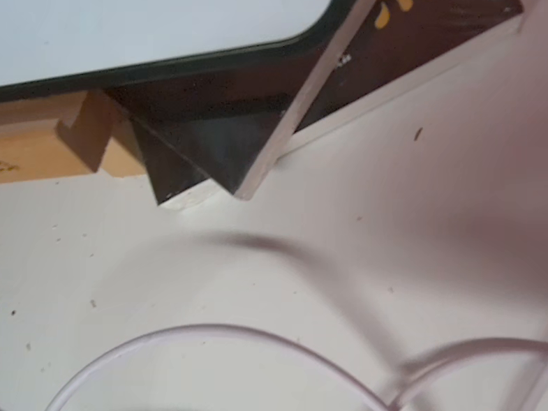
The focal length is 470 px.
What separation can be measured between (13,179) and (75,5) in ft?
0.21

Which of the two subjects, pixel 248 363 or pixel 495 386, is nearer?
pixel 495 386

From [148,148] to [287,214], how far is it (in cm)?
6.1

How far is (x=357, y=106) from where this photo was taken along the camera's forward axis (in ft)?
0.58

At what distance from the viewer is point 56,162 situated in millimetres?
164

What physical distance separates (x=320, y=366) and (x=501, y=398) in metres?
0.07

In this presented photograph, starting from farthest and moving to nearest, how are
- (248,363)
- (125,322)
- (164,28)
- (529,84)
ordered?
(125,322), (248,363), (529,84), (164,28)

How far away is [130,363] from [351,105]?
5.31 inches

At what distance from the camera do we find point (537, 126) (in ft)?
0.53

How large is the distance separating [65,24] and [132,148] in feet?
0.20

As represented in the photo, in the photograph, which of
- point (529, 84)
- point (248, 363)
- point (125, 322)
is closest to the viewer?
point (529, 84)

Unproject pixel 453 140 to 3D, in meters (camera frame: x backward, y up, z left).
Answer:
(-0.170, 0.022, -0.067)

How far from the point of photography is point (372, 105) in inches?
7.00

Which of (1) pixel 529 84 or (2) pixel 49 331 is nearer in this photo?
(1) pixel 529 84

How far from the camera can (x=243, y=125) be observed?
0.17 meters

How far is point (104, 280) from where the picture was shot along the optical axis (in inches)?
8.34

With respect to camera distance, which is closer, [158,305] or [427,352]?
[427,352]

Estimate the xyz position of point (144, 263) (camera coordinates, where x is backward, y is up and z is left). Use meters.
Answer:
(-0.206, -0.024, 0.055)

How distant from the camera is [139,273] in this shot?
0.678 ft

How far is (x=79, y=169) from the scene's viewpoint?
0.546 feet

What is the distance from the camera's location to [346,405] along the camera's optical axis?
0.556 ft

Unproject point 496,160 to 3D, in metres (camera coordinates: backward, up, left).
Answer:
(-0.164, 0.015, -0.081)
